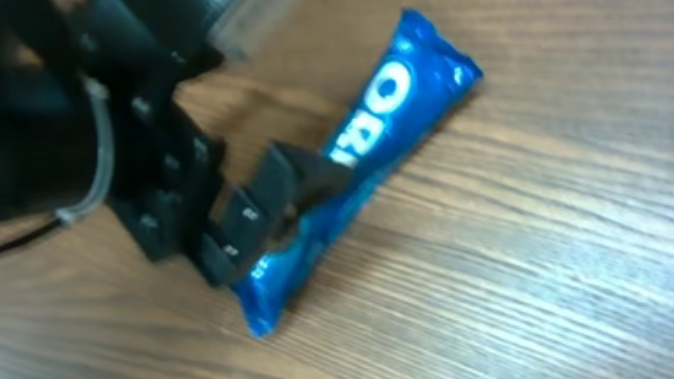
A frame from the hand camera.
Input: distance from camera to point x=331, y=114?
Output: 36.5 centimeters
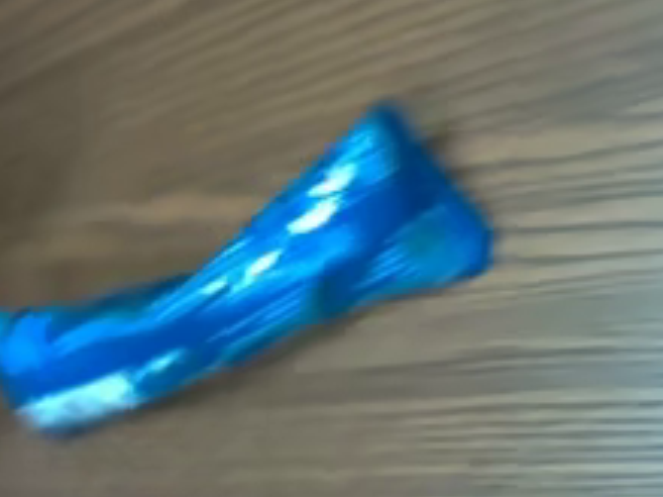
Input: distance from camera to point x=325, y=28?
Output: 36.6 centimeters
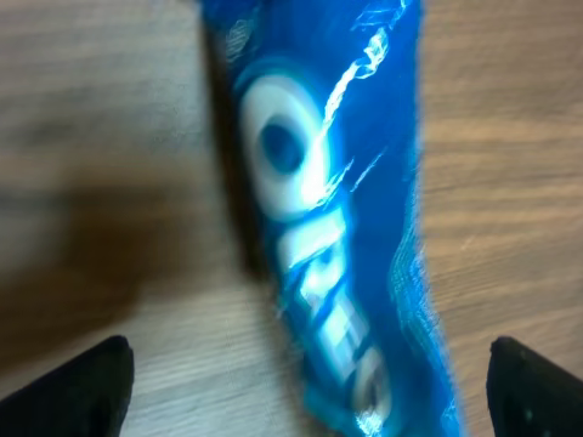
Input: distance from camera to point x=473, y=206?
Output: 14.8 centimeters
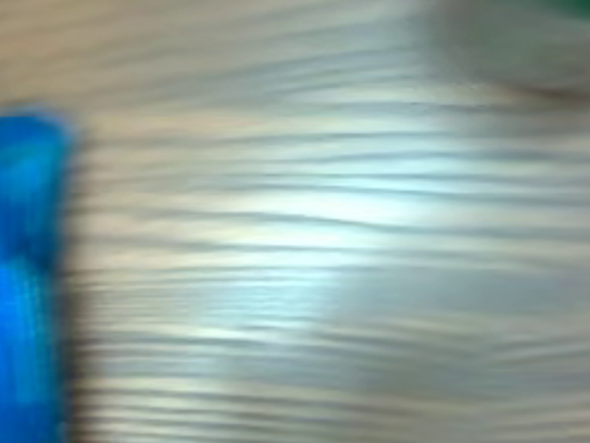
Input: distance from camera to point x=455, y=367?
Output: 22.8 centimeters
